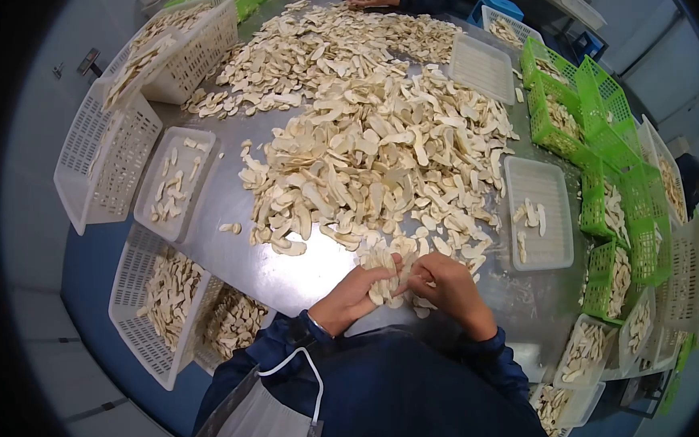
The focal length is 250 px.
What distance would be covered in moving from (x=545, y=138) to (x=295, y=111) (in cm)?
65.5

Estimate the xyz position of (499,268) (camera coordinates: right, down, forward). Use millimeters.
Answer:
(316, 109, 443)

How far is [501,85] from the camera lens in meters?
0.567

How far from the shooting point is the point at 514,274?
0.439 meters

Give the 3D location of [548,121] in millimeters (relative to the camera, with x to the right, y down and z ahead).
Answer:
(494, -248, 430)

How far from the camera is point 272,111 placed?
1.758 feet

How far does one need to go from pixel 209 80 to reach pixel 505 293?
0.977 meters

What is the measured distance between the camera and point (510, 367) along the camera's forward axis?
27.7 centimetres

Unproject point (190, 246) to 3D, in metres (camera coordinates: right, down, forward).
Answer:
(-0.363, 0.063, 0.469)

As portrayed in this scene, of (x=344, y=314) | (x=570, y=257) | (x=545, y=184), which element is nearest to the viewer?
(x=344, y=314)

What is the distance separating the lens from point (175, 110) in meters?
0.561

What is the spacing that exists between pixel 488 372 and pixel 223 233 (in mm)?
553

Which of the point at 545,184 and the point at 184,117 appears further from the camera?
the point at 184,117

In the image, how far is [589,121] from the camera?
1.288ft

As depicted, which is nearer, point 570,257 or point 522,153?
point 570,257

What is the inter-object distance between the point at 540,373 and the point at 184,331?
954 mm

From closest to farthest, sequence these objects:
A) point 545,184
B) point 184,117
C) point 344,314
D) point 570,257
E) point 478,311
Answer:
point 478,311, point 344,314, point 570,257, point 545,184, point 184,117

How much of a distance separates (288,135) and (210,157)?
20.6 cm

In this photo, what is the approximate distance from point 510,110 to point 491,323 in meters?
0.580

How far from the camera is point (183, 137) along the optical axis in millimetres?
525

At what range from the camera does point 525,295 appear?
0.427m

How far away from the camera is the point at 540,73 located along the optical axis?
1.503 feet
